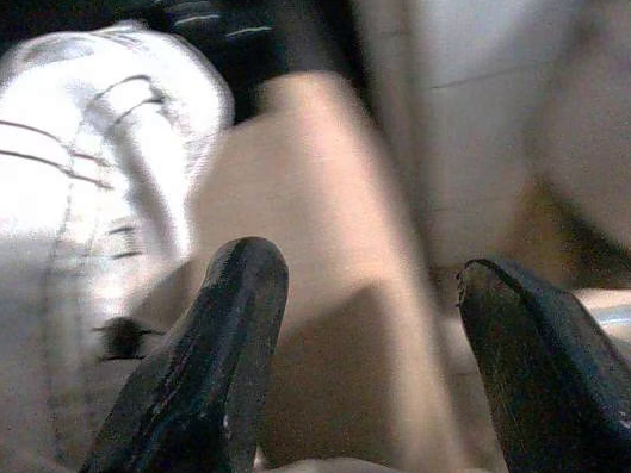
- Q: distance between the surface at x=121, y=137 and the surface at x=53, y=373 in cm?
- They're about 6.6 centimetres apart.
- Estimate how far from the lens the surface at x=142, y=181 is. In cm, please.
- Its depth is about 13.6 centimetres.
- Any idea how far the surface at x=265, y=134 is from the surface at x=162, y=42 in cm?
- The distance is about 4.8 centimetres.
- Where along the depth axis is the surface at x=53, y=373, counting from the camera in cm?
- Roughly 9.9 centimetres.
